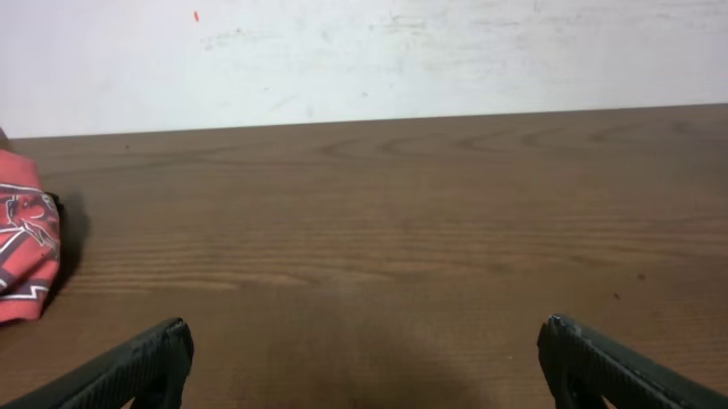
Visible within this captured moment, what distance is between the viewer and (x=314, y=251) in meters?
0.36

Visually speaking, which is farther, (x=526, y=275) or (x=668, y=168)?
(x=668, y=168)

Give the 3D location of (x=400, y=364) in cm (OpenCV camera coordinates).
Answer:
(2.4, 11.2, 25.9)

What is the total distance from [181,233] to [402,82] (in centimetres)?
38.5

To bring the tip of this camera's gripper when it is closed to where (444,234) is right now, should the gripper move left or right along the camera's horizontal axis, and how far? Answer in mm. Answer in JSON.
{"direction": "right", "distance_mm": 79}

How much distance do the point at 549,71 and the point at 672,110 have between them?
232 mm

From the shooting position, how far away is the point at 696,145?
509 mm

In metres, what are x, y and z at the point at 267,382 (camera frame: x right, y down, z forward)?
(-0.068, 0.121, 0.251)

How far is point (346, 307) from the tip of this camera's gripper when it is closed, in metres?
0.21

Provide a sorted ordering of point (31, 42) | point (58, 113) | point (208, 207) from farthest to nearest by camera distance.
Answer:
point (58, 113) > point (31, 42) > point (208, 207)

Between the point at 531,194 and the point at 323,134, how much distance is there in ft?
1.02

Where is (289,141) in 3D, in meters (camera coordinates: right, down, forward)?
(-0.117, -0.096, 0.558)

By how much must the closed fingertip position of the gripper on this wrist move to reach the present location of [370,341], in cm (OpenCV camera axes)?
(0.4, 6.8, 18.0)

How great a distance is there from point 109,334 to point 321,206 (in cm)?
22.4

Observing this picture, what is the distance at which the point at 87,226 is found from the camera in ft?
1.31

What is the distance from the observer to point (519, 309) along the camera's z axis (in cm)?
29.4

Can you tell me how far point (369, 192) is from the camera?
438 millimetres

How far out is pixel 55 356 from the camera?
0.27 meters

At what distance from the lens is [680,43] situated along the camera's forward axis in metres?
0.56

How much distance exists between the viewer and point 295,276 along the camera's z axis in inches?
13.03

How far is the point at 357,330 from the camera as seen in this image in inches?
11.14

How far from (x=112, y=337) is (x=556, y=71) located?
65.7 cm

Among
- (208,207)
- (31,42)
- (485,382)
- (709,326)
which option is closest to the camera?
(485,382)

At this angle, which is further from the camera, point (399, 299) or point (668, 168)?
point (668, 168)

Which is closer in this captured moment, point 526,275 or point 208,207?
point 526,275

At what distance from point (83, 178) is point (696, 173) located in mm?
783

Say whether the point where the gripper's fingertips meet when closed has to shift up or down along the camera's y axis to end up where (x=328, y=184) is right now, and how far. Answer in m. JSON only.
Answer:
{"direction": "up", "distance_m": 0.059}
